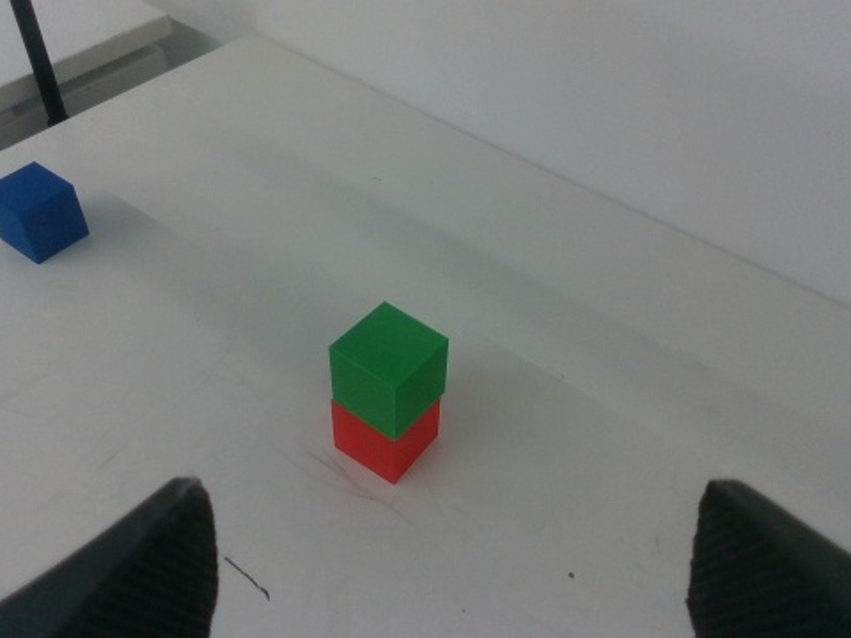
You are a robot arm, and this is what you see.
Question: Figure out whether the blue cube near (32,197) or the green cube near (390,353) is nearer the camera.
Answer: The green cube

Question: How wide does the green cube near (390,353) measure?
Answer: 69 millimeters

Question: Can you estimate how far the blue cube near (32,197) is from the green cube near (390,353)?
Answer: 336 millimeters

